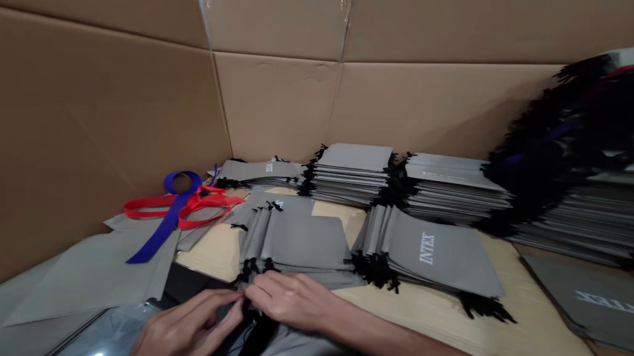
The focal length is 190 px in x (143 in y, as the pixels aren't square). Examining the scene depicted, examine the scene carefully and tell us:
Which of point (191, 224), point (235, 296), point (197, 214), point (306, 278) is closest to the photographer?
point (235, 296)

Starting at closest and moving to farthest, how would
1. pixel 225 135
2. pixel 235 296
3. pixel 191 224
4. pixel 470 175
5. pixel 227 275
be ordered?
pixel 235 296, pixel 227 275, pixel 191 224, pixel 470 175, pixel 225 135

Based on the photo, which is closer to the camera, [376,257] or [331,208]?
[376,257]

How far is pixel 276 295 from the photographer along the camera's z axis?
0.723ft

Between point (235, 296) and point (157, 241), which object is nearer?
point (235, 296)

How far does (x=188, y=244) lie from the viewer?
0.342 metres

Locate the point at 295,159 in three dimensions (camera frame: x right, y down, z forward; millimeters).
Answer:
(-88, -92, 764)

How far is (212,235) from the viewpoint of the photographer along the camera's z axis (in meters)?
0.377

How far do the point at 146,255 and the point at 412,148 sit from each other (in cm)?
77.6

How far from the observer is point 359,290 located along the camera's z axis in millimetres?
309

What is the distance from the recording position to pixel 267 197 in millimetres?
544

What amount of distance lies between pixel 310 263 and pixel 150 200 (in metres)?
0.401

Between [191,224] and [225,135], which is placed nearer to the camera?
[191,224]

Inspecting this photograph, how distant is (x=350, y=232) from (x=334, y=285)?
0.526 feet

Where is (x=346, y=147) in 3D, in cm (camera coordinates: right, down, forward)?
(8.6, -12.0, 62.1)

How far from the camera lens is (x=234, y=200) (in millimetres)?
501

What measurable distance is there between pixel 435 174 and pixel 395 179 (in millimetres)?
122

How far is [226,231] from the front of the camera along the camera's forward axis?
391mm

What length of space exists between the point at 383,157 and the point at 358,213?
21.4 cm

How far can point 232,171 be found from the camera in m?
0.603

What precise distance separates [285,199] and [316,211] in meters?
0.104

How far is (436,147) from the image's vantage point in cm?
65.9

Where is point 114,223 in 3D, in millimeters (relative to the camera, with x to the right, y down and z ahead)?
(-423, 124, 349)
